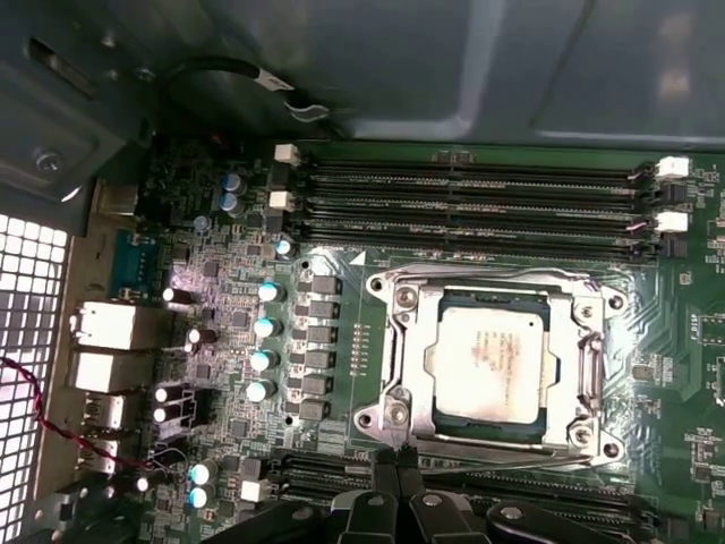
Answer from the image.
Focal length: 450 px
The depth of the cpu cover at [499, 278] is 18.0cm.
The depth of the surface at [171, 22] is 13.3cm.
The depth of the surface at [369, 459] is 18.1cm.
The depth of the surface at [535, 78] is 14.2cm.
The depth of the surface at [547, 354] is 17.0cm.
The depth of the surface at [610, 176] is 17.7cm.
